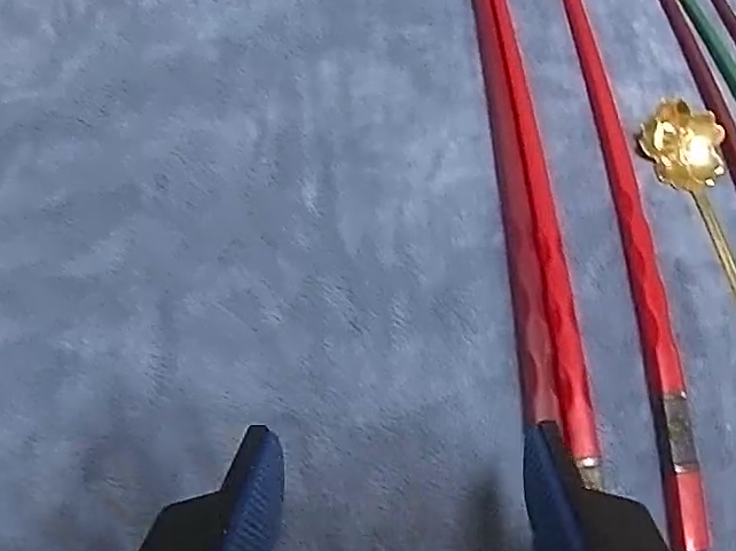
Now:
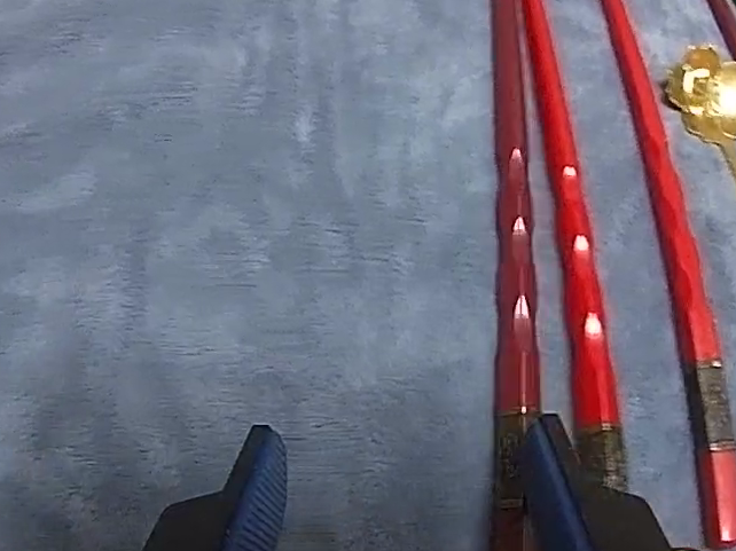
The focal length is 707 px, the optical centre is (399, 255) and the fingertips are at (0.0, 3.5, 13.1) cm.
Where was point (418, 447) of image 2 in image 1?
[415, 473]
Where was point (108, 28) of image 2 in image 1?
[131, 104]
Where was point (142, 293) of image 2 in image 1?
[172, 346]
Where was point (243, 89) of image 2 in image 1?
[255, 161]
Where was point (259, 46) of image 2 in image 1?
[269, 119]
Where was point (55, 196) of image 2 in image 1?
[93, 261]
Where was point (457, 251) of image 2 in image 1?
[447, 301]
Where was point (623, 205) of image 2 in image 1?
[597, 253]
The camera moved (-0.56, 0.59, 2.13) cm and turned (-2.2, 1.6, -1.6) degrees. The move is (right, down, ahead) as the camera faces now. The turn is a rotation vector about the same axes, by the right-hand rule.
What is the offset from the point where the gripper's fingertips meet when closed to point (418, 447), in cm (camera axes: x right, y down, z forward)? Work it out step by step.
Match in image 1: (415, 473)
Lens distortion: small
Corrected for the turn = (415, 473) rotated by (2.2, -1.6, 1.6) degrees = (390, 444)
Parallax in x = 390 - 418 = -28 px
Pixels from centre = 390 - 399 = -9 px
Depth = (focal length · move right - pixels from centre · move ahead) / parallax = (707 · (-0.56) - (-9) · 2.13) / (-28) = (-395.92 - (-19.17)) / (-28) = -376.75 / (-28) = 13.5 cm
Right of the camera = (x - centre x) · depth / focal length = (418 - 399) · 13.5 / 707 = 0.4 cm
Down from the camera = (y - centre y) · depth / focal length = (447 - 255) · 13.5 / 707 = 3.7 cm
From the fingertips = (right, down, depth) - fingertips = (0.4, 3.7, 13.5) - (0.0, 3.5, 13.1) = (0.4, 0.2, 0.4) cm
Would closing now pinch that exact spot? yes
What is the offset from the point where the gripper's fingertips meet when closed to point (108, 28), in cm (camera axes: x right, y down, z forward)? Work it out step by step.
Match in image 1: (131, 104)
Lens distortion: too large to triangulate
Estimated depth ≈ 16.7 cm
Right of the camera ≈ -7.6 cm
Down from the camera ≈ -6.0 cm
From the fingertips = (right, down, depth) - fingertips = (-7.6, -6.0, 16.7) - (0.0, 3.5, 13.1) = (-7.6, -9.5, 3.6) cm
Would closing now pinch that exact spot? no
